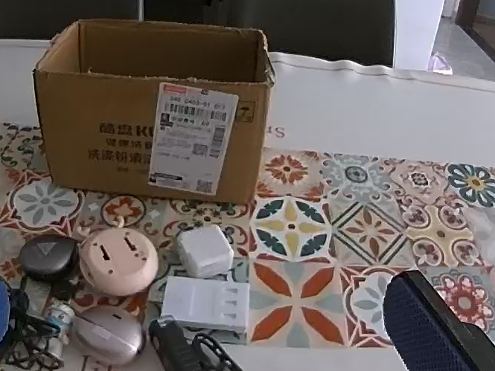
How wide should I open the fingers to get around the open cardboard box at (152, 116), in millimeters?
233mm

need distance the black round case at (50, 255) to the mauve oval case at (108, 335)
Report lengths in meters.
0.107m

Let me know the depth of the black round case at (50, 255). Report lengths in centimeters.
41.1cm

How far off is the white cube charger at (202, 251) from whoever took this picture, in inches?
16.7in

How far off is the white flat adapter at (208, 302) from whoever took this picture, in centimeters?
39.1cm

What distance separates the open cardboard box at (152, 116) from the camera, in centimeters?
45.1cm

